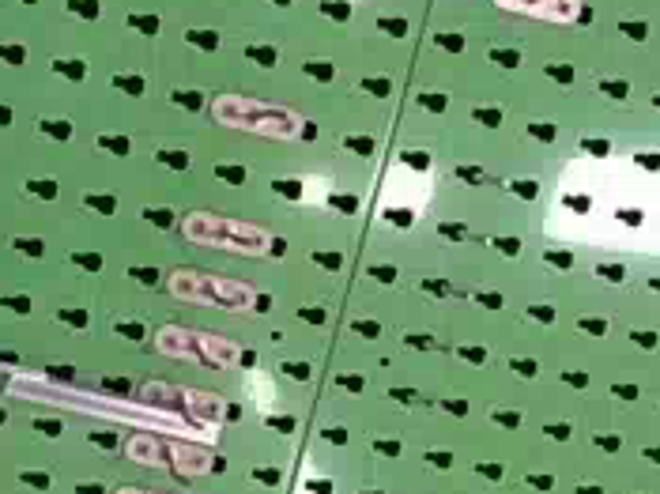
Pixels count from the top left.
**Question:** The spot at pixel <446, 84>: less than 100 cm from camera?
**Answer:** Yes.

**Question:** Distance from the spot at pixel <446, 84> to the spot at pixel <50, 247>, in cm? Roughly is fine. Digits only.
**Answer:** 38

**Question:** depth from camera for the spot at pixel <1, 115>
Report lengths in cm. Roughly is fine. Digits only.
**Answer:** 68

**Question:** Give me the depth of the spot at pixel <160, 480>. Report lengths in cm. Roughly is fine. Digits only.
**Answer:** 72

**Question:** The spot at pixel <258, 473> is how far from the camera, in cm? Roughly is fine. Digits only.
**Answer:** 77

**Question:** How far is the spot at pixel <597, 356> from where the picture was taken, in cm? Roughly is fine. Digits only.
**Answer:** 83

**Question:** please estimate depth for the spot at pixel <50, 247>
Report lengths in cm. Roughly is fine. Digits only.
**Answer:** 68

